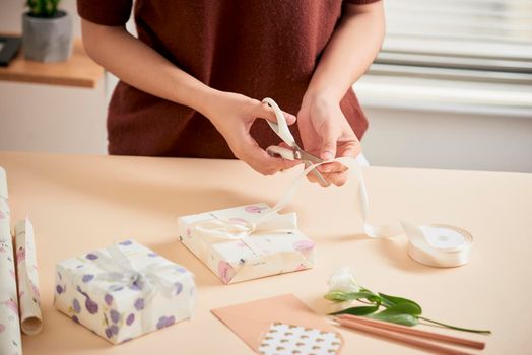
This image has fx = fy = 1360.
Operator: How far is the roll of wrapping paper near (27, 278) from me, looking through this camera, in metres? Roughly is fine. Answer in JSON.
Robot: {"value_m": 1.56}
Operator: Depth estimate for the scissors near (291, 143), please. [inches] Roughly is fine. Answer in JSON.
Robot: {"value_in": 70}
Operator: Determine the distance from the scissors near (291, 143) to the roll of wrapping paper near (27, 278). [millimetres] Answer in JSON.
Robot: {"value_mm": 404}
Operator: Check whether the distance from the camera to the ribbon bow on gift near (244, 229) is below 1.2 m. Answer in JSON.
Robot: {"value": false}
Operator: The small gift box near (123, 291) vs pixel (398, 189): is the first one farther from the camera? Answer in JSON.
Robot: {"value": false}
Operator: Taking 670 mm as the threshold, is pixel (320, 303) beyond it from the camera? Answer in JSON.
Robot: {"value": true}
